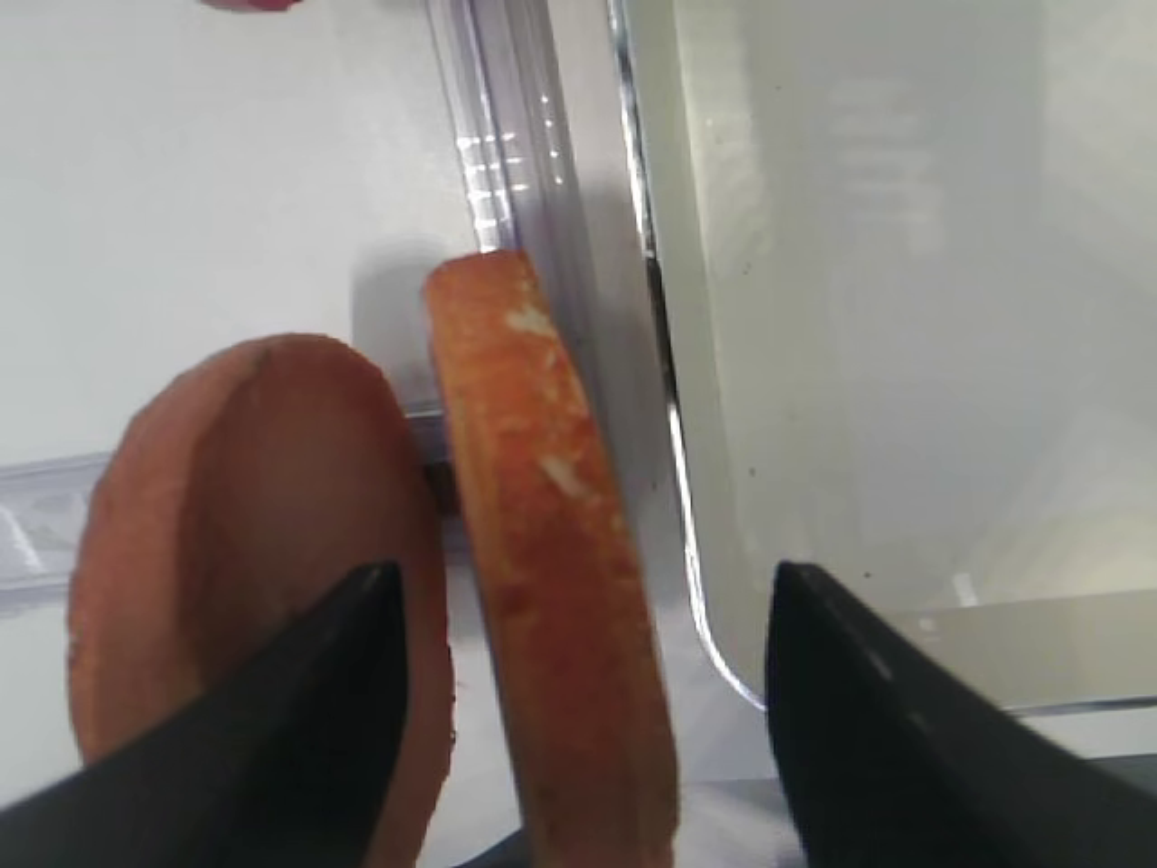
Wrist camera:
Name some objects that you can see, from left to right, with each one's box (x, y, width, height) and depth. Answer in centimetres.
1. brown oval object: [69, 335, 383, 533]; 12.5 cm
2. brown oval object: [427, 251, 251, 617]; 9.2 cm
3. clear plastic tray: [626, 0, 531, 707]; 17.0 cm

